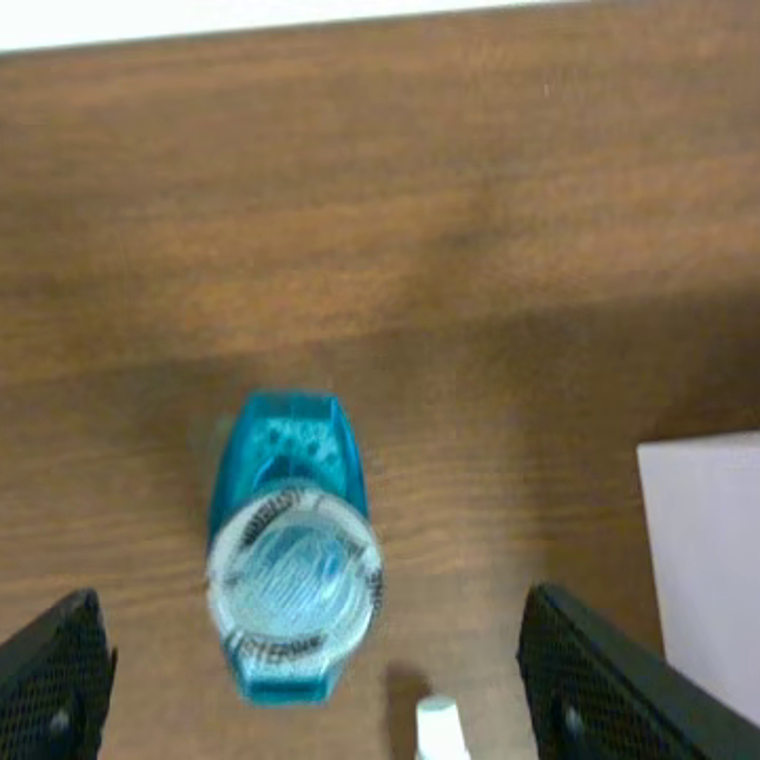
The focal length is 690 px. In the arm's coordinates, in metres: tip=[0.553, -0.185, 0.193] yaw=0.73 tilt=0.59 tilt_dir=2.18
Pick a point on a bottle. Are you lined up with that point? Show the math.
Bottle: pixel (294, 556)
Where the gripper would land: (301, 581)
Offset right in the picture: about -0.002 m
Offset up in the picture: about 0.006 m
Picture right, in the arm's axes = (cos(yaw), sin(yaw)) = (cos(0.73), sin(0.73)) = (0.745, 0.667)
Picture up, in the arm's axes = (-sin(yaw), cos(yaw)) = (-0.667, 0.745)
Move = offset right * picture right + offset up * picture up = -0.002 * (0.745, 0.667) + 0.006 * (-0.667, 0.745) = (-0.005, 0.003) m
Target = tip + move = (0.553, -0.185) + (-0.005, 0.003) = (0.548, -0.182) m
Length of the move = sqrt((-0.005)^2 + 0.003^2) = 0.006 m
Lined up (within 0.02 m)? 0.006 < 0.02, so yes
